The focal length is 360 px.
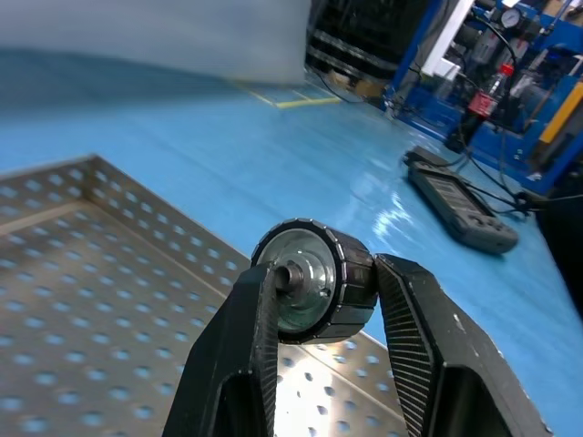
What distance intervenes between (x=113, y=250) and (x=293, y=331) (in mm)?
180

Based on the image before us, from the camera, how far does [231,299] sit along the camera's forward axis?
0.080 meters

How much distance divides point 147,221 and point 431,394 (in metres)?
0.229

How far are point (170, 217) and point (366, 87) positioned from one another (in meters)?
0.960

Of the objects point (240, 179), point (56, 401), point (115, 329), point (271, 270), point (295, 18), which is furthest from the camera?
point (295, 18)

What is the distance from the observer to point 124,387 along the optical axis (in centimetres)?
17.3

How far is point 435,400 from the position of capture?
0.203 feet

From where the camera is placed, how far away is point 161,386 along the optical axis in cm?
18.1

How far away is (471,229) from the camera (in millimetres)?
457

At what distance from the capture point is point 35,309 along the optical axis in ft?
0.609

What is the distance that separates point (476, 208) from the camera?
0.523 metres

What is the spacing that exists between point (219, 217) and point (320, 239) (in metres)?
0.232

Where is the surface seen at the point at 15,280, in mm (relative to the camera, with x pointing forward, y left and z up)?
(193, 150, -33)

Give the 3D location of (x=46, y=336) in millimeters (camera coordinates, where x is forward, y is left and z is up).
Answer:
(178, 122, -58)

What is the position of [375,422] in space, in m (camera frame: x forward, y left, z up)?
(0.209, -0.049, -0.120)

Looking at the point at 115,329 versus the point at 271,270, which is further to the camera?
the point at 115,329

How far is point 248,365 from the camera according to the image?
6.2cm

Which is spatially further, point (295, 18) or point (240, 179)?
point (295, 18)

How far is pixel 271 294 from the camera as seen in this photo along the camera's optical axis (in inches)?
3.46

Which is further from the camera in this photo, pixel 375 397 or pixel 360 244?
pixel 375 397

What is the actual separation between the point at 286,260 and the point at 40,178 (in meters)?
0.205

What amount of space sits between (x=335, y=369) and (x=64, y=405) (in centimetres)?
14.4

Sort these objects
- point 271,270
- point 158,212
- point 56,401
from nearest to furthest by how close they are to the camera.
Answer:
point 271,270, point 56,401, point 158,212
